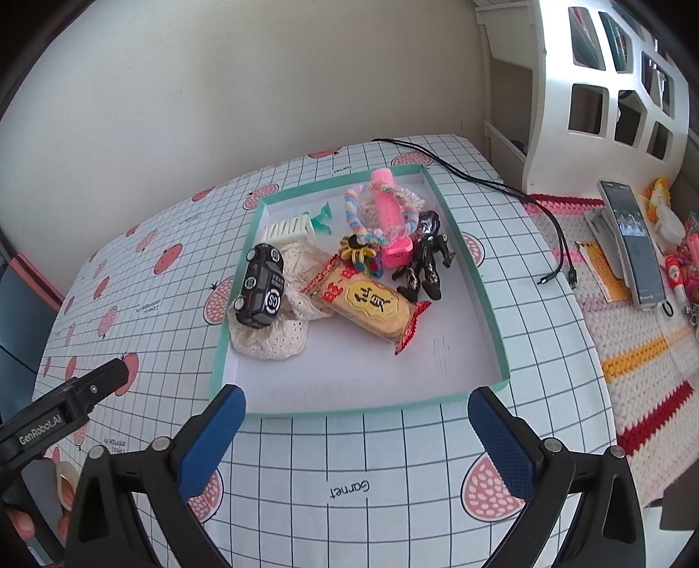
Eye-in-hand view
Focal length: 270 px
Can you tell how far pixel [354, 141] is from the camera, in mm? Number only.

507

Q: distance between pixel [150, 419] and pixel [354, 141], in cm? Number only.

61.6

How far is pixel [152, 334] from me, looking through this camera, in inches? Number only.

11.6

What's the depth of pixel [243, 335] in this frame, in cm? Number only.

23.6

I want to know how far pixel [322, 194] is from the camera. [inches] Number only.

13.7

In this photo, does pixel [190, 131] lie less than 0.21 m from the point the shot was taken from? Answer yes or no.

no

